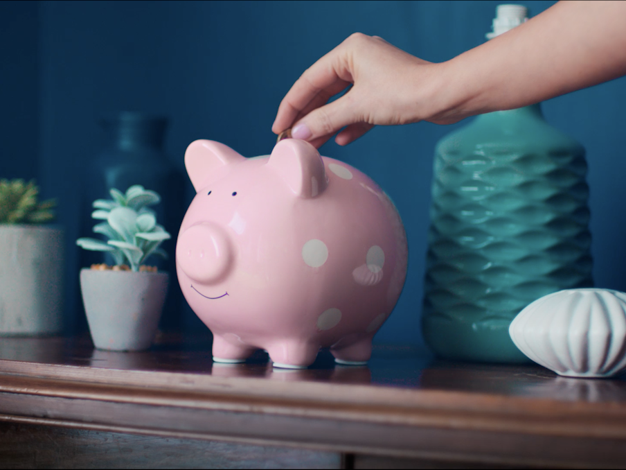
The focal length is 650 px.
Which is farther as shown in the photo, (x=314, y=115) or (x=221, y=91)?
(x=221, y=91)

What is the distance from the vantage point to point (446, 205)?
0.82m

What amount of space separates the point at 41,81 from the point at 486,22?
92 cm

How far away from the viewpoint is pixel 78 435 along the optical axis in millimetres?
572

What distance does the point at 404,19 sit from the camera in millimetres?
1141

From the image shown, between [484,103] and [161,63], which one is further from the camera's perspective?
[161,63]

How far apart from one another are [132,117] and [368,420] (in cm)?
79

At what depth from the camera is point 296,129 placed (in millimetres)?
761

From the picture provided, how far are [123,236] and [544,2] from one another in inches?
29.6

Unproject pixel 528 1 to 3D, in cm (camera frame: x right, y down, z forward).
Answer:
(35, -37, 106)

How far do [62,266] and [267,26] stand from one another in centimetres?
59

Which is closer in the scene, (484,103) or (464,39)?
(484,103)

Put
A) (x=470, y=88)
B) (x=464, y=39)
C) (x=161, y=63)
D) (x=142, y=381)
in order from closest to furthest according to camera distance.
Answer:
(x=142, y=381) < (x=470, y=88) < (x=464, y=39) < (x=161, y=63)

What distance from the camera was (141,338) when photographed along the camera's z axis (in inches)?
30.2

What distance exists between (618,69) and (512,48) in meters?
0.09

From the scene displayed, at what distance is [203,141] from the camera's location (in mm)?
710

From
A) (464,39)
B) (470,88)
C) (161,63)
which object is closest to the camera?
(470,88)

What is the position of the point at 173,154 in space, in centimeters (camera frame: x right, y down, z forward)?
(-28, -16, 130)

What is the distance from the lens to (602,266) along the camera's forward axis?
1.02 metres

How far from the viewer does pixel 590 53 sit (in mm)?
572

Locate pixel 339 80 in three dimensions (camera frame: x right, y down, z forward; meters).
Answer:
(0.03, -0.18, 0.77)

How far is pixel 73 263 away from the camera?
1.36 meters

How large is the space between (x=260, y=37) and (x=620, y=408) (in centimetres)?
98
